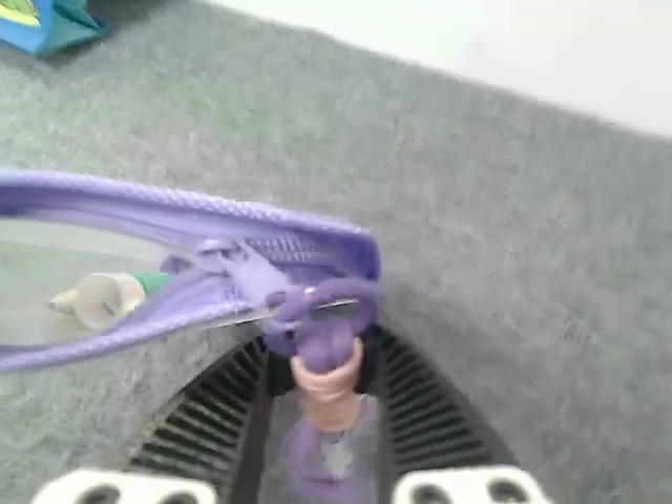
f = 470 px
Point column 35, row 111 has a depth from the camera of 0.429 m.
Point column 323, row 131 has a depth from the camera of 0.399 m.
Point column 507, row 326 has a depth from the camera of 0.290 m.
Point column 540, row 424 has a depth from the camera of 0.256 m.
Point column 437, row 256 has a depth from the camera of 0.321 m.
